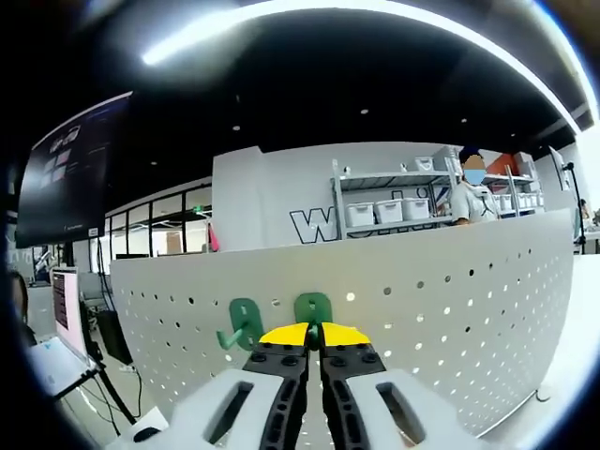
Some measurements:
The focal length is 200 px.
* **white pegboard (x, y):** (450, 319)
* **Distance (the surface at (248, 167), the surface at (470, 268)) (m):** 2.9
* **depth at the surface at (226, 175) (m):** 2.7
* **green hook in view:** Yes.
